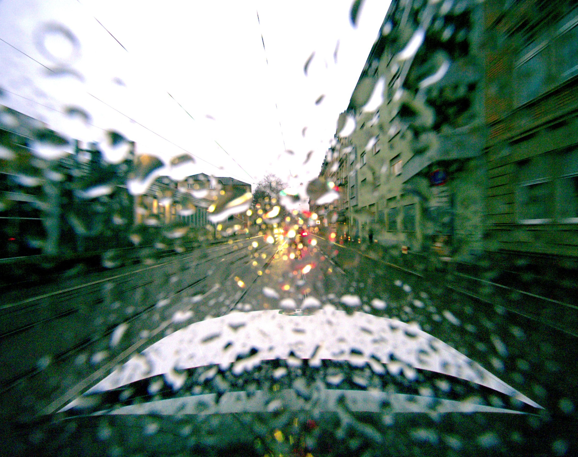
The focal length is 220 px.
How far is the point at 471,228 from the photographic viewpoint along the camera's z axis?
843cm

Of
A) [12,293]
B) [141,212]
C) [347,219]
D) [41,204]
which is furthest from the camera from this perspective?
[347,219]

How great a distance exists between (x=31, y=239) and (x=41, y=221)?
3.07 ft

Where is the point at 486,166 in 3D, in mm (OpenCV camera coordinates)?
(6876, -2135, 7674)

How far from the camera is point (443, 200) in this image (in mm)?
7378

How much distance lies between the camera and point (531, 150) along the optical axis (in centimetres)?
626

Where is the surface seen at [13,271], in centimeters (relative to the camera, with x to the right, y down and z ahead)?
(-815, 126, 630)

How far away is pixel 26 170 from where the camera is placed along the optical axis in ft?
37.1

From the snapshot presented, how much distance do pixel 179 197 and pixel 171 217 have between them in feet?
9.15

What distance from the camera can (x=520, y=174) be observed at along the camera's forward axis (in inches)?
266

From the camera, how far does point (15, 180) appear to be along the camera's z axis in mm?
10110

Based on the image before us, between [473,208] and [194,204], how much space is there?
2791 centimetres

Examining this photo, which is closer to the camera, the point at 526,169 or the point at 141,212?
the point at 526,169

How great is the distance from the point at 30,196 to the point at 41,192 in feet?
3.09

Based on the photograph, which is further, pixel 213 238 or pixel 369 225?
pixel 213 238

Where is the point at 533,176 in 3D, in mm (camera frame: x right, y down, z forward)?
(7108, -1473, 6386)

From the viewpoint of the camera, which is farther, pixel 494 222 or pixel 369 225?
pixel 369 225

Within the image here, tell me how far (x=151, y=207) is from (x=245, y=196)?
42974mm

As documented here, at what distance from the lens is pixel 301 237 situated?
18950mm

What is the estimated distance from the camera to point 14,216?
33.0 ft

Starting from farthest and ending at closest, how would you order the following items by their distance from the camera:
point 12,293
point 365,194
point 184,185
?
point 184,185, point 365,194, point 12,293

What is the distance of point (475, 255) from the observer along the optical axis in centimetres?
829

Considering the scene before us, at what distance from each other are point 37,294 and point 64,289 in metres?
0.48
